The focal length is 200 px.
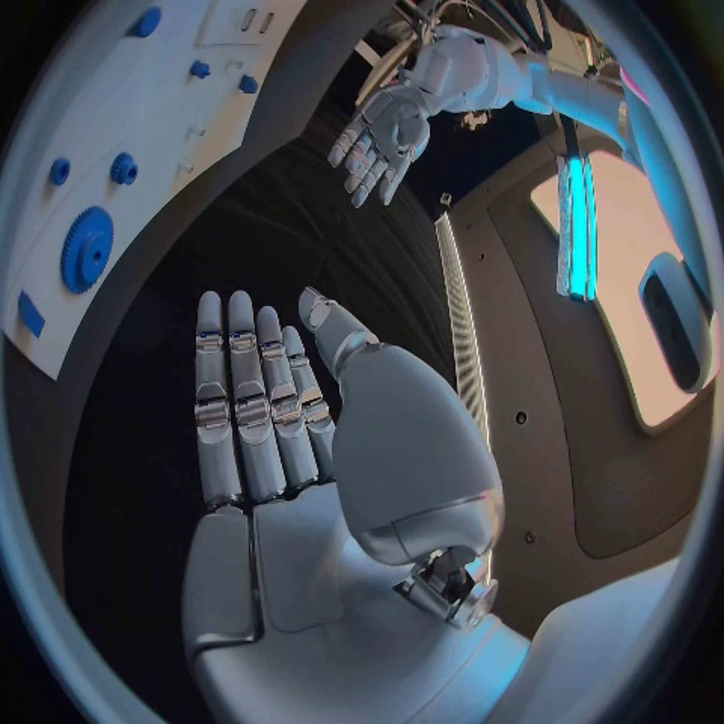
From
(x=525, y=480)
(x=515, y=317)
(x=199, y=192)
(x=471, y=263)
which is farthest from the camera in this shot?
(x=471, y=263)

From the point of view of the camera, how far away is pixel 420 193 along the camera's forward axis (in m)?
2.15

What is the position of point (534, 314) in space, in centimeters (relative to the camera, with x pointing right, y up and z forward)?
(124.8, 26.5, 108.1)

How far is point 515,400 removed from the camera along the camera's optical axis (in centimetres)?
105.7

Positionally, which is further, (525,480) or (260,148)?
(525,480)

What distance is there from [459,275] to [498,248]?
441mm

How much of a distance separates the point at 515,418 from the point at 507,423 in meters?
0.05

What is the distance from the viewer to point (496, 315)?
1.33m

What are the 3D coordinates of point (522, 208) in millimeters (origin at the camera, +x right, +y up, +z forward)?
(1595, 1174, 1343)

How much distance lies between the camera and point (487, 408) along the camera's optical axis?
3.894 ft

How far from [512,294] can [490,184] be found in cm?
143.1

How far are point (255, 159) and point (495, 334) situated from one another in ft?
5.27

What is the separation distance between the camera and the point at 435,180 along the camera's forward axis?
2.03m

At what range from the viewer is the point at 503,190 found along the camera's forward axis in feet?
5.22

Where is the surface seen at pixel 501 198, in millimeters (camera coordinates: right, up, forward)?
(1562, 1407, 1580)

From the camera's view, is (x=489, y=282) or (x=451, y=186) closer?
(x=489, y=282)

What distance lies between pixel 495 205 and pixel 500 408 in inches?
68.52

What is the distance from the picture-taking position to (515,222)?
1.38 m

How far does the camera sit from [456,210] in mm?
2105

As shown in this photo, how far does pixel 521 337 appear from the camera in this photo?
1133 millimetres

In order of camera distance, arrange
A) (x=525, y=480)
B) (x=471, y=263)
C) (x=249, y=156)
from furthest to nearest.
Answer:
(x=471, y=263)
(x=525, y=480)
(x=249, y=156)

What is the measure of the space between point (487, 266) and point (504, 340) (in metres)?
0.64

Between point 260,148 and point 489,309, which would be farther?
point 489,309
